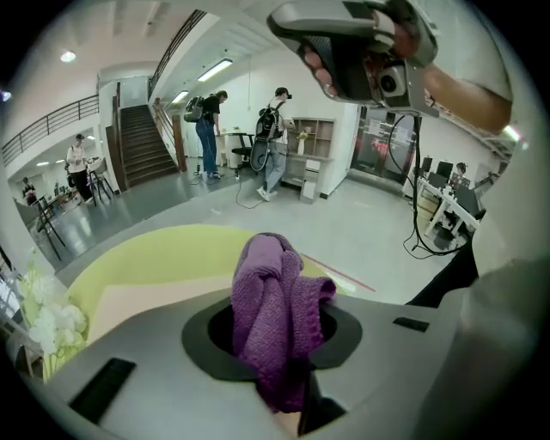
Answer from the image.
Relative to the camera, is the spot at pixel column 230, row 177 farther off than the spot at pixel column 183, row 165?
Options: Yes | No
No
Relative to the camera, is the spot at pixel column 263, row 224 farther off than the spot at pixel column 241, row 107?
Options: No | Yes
No
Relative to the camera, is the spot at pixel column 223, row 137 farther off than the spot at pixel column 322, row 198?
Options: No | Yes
Yes
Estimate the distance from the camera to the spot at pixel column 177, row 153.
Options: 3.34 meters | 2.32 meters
2.32 meters
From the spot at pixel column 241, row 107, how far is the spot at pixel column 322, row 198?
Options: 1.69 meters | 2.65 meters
2.65 meters
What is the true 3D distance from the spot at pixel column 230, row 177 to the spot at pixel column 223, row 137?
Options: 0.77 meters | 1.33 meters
1.33 meters
